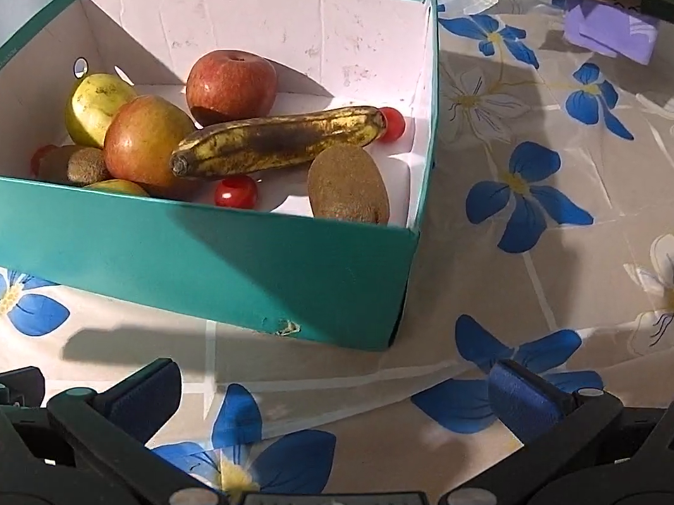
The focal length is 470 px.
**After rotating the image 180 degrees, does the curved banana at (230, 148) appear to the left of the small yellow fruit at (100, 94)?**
yes

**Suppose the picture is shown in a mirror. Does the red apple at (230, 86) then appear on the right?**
yes

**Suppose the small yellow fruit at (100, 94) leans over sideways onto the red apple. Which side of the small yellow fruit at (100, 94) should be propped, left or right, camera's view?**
right

